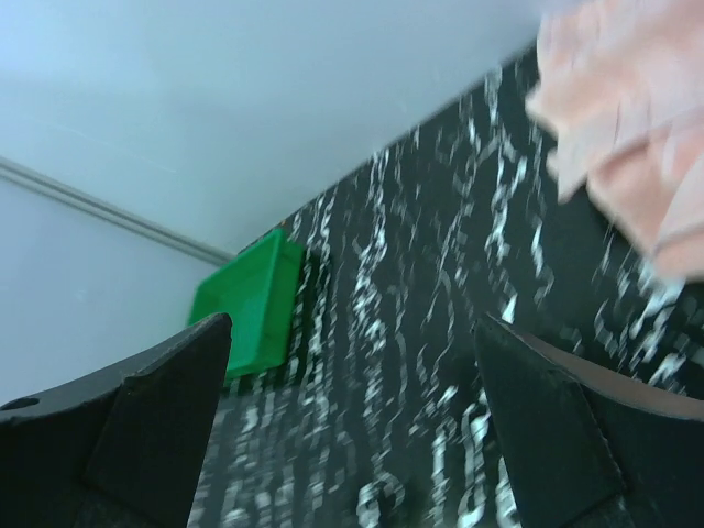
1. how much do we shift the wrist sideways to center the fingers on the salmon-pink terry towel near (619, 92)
right: 22.7 cm
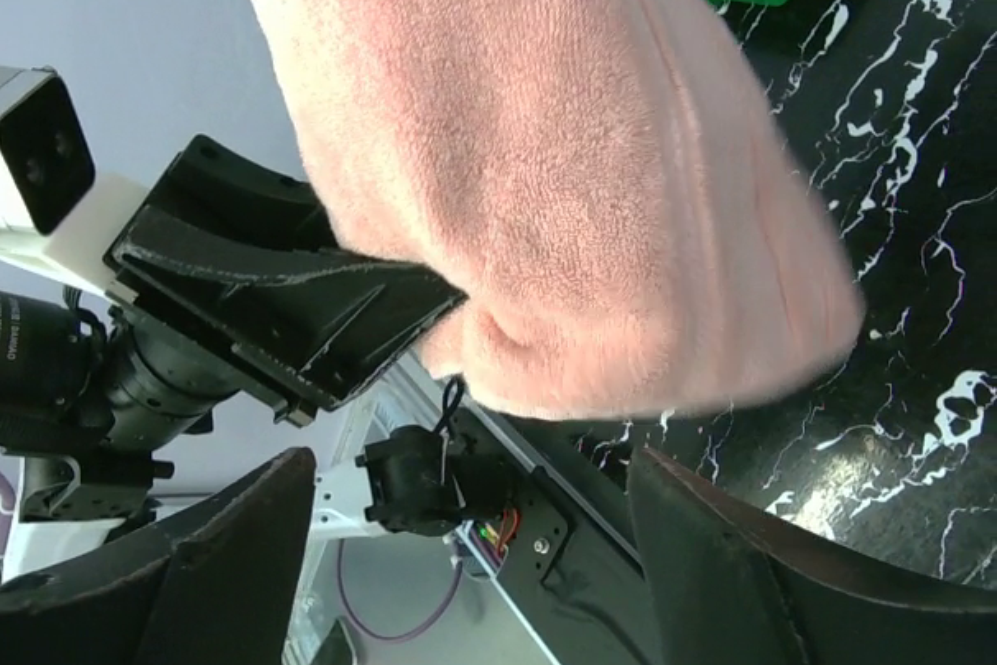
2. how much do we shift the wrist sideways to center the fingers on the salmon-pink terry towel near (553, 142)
right: 2.3 cm
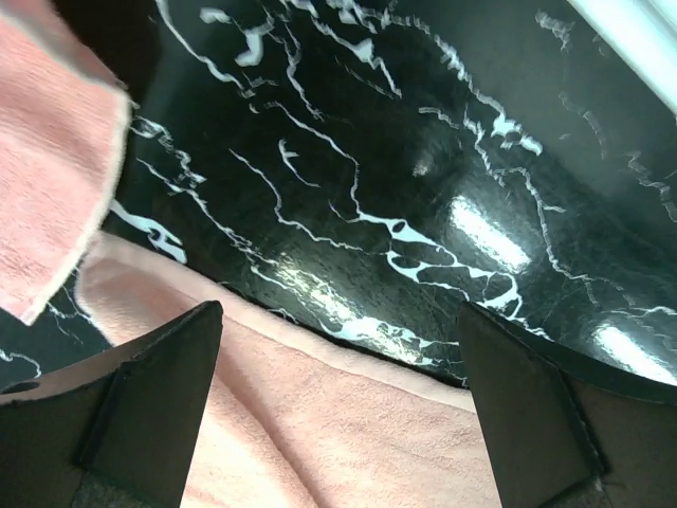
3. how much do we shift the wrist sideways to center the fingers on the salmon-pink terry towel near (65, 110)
left: 12.9 cm
